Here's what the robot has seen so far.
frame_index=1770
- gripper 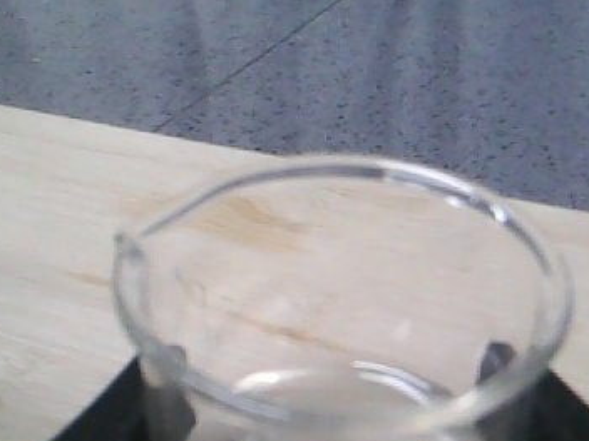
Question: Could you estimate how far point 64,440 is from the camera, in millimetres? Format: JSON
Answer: {"value_mm": 91}

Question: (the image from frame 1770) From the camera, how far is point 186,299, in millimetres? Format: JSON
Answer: {"value_mm": 187}

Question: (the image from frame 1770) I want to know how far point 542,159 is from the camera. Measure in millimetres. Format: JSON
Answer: {"value_mm": 271}

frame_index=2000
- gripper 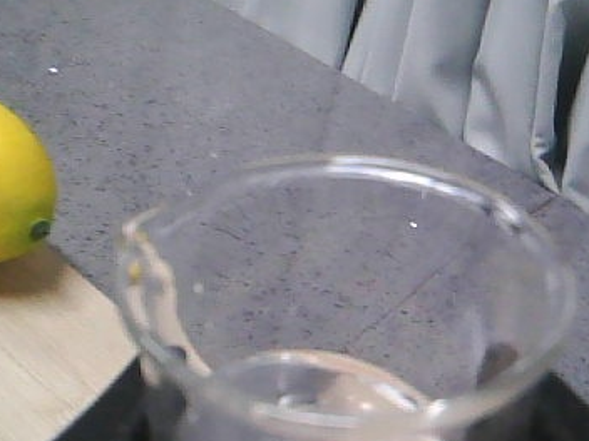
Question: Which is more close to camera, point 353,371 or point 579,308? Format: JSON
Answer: {"value": "point 353,371"}

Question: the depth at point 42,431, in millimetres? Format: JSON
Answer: {"value_mm": 283}

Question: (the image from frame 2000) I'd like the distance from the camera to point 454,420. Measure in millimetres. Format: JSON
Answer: {"value_mm": 86}

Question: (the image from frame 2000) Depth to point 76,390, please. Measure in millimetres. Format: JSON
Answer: {"value_mm": 301}

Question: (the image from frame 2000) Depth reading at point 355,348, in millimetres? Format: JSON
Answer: {"value_mm": 123}

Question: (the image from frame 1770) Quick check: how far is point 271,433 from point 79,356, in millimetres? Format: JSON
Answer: {"value_mm": 73}

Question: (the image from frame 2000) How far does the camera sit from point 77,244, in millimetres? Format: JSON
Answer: {"value_mm": 396}

